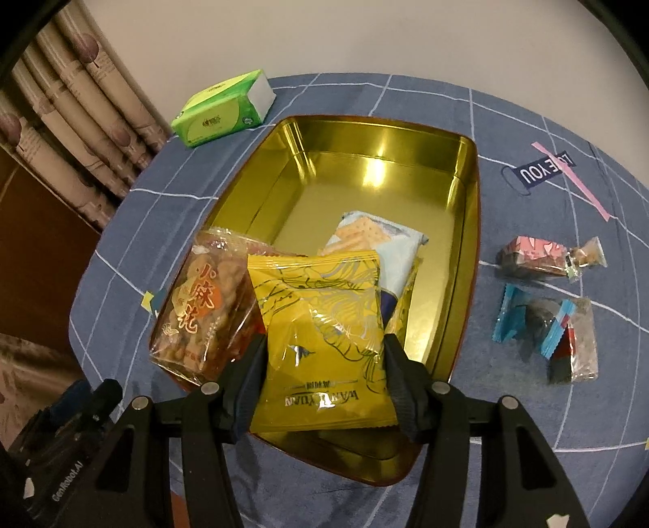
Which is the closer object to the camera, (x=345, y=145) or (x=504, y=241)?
(x=504, y=241)

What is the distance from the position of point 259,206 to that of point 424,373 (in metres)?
0.191

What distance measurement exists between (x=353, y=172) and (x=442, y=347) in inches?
6.51

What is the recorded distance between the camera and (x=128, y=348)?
0.196m

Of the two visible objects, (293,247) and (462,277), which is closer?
(462,277)

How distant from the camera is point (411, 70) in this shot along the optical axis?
0.269 metres

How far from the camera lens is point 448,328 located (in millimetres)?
140

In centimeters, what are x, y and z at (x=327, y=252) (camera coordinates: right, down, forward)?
(0.3, -1.5, 15.8)

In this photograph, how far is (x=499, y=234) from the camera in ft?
0.541

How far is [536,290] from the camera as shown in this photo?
14.1 centimetres

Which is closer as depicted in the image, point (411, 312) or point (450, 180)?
point (411, 312)

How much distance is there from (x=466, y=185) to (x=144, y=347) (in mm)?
333

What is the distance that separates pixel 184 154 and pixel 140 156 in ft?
1.636

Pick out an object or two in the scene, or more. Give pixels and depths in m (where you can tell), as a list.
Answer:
- gold tin (466, 227)
- yellow packet (324, 320): 0.108 m
- pale cracker packet (377, 240): 0.149 m
- blue-edged clear packet (544, 329)

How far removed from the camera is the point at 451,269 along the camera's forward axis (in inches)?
6.42

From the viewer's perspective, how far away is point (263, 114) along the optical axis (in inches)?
11.19

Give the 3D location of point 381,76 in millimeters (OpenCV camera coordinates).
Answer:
(90, -310, 291)

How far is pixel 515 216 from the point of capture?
6.56 inches
